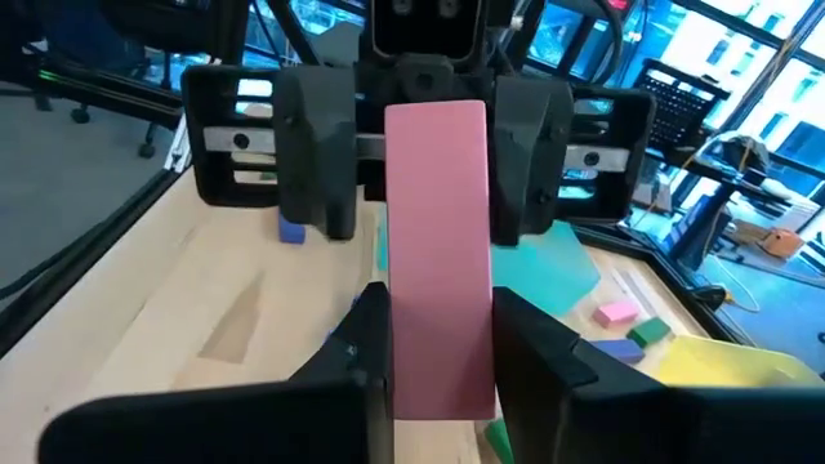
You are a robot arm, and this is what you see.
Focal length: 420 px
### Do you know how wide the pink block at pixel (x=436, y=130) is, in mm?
24 millimetres

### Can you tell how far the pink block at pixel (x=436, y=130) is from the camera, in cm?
10.2 centimetres

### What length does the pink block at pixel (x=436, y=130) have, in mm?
75 millimetres

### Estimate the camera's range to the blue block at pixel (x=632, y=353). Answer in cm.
46.5 centimetres

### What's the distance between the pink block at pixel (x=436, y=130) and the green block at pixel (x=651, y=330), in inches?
20.8 inches

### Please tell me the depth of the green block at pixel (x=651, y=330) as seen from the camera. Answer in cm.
52.2 centimetres

